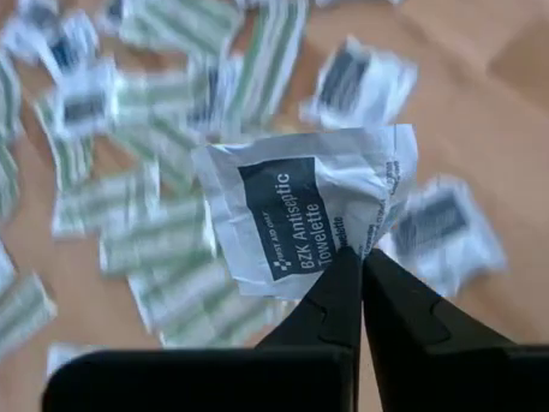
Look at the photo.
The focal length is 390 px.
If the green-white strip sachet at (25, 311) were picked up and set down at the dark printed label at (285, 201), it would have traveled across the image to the right.
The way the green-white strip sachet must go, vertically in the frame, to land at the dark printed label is up.
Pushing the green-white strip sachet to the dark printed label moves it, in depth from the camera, closer
